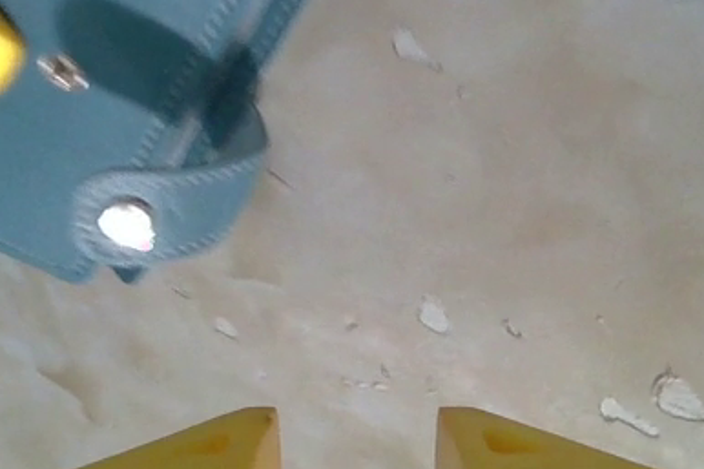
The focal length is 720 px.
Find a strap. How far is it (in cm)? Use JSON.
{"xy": [165, 214], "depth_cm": 14.2}
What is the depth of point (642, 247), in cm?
12.6
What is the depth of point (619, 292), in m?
0.13
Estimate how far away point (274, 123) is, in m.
0.16
